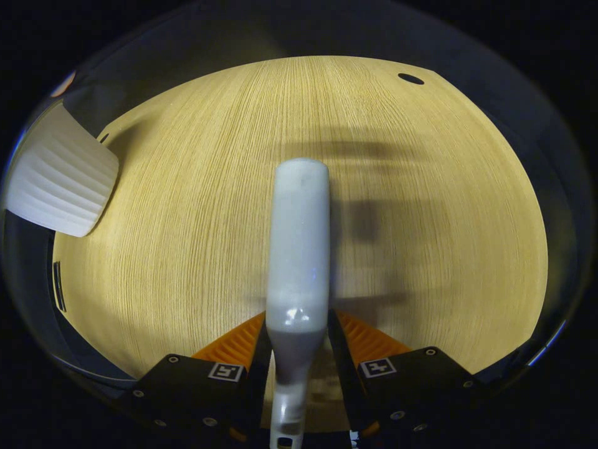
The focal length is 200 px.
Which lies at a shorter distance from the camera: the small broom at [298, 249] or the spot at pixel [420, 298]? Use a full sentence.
Of the small broom at [298, 249] and the spot at pixel [420, 298], the lower depth value goes to the small broom at [298, 249].
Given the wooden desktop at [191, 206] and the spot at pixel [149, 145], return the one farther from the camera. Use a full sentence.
Looking at the wooden desktop at [191, 206] and the spot at pixel [149, 145], the one further back is the spot at pixel [149, 145].
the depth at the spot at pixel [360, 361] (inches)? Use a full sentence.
The picture puts the spot at pixel [360, 361] at a depth of 2.7 inches.
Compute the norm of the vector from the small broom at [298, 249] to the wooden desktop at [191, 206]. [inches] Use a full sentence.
A string stretched from the small broom at [298, 249] to the wooden desktop at [191, 206] would measure 5.3 inches.
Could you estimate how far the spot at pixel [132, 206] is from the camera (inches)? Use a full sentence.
The depth of the spot at pixel [132, 206] is 7.6 inches.
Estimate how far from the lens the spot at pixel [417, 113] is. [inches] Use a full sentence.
The spot at pixel [417, 113] has a depth from the camera of 7.5 inches.
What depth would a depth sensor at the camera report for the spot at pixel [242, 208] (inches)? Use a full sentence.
Along the camera's viewing axis, the spot at pixel [242, 208] is 6.8 inches out.
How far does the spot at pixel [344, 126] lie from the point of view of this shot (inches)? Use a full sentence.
The spot at pixel [344, 126] sits 7.4 inches from the camera.
